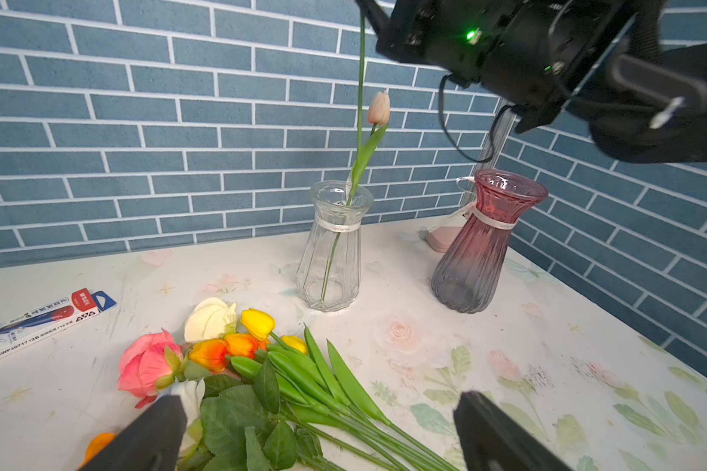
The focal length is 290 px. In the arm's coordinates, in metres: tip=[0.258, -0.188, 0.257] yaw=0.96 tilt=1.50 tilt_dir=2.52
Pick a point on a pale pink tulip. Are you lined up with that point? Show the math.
Pale pink tulip: pixel (379, 107)
Where the gripper would land if it went straight down: below the image
Error right in the image ≈ 0.079 m
Error up in the image ≈ 0.364 m
Image right, in the arm's axes = (cos(yaw), sin(yaw)) = (cos(0.96), sin(0.96)) = (0.574, 0.819)
Image up, in the arm's axes = (-sin(yaw), cos(yaw)) = (-0.819, 0.574)
Move = error right × image right + error up × image up = 0.079 × (0.574, 0.819) + 0.364 × (-0.819, 0.574) = (-0.253, 0.274) m
New position = tip + move = (0.258, -0.188) + (-0.253, 0.274) = (0.005, 0.086) m
Distance to move = √((-0.253)² + 0.274²) = 0.373 m
Lined up (within 0.02 m)? 0.373 ≥ 0.02, so no
